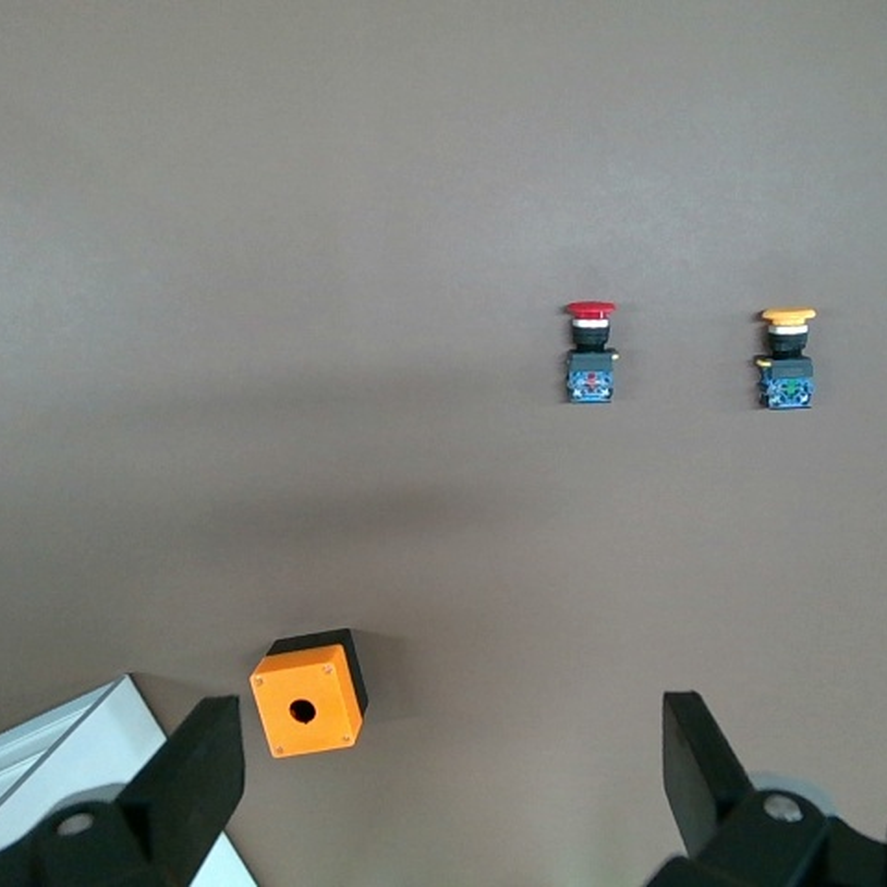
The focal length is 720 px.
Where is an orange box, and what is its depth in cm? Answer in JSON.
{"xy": [307, 682], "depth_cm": 57.9}
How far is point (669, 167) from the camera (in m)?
0.55
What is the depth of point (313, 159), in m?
0.55
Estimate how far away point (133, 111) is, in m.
0.55
